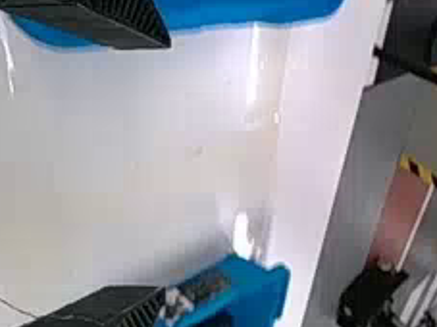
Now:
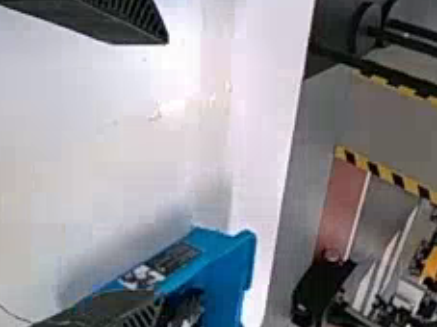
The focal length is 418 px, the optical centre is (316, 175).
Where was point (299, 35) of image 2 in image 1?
[357, 67]
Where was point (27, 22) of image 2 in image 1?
[73, 70]
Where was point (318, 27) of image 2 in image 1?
[394, 35]
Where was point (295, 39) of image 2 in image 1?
[353, 71]
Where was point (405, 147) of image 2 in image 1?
out of view
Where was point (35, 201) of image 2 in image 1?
[73, 230]
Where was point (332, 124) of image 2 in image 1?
[398, 132]
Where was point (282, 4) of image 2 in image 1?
[340, 38]
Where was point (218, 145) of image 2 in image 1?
[261, 176]
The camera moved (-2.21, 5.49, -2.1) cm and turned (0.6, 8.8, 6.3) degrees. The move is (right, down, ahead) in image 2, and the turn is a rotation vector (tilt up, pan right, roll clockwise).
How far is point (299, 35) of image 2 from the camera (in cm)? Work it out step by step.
Match in image 1: (357, 67)
Lens distortion: small
Without the rotation = (357, 67) rotated by (-0.6, -8.8, -6.3) degrees = (281, 71)
Shift in y = 71 - 35 = 36 px
Pixels from centre = 71 - 175 = -104 px
Depth = (focal length * move down - pixels from centre * move ahead) / shift = (418 * 5.49 - (-104) * (-2.1)) / 36 = (2294.82 - 218.4) / 36 = 2076.42 / 36 = 57.7 cm
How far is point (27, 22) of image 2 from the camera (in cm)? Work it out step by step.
Match in image 1: (73, 70)
Lens distortion: small
Without the rotation = (73, 70) rotated by (-0.6, -8.8, -6.3) degrees = (-33, 97)
Shift in y = 97 - 22 = 75 px
Pixels from centre = 97 - 175 = -78 px
Depth = (focal length * move down - pixels from centre * move ahead) / shift = (418 * 5.49 - (-78) * (-2.1)) / 75 = (2294.82 - 163.8) / 75 = 2131.02 / 75 = 28.4 cm
